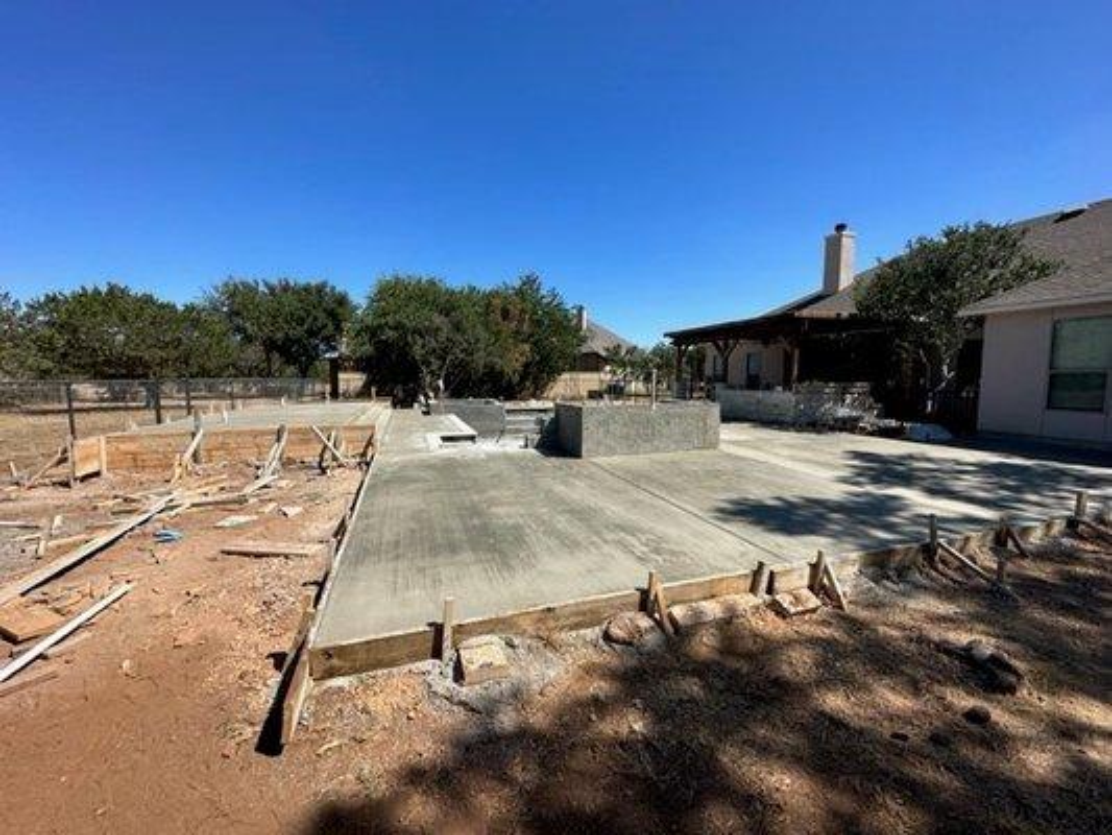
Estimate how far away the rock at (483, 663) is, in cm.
289.2
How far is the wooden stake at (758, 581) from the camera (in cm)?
372.1
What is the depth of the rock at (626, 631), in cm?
328.5
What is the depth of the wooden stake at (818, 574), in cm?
383.0
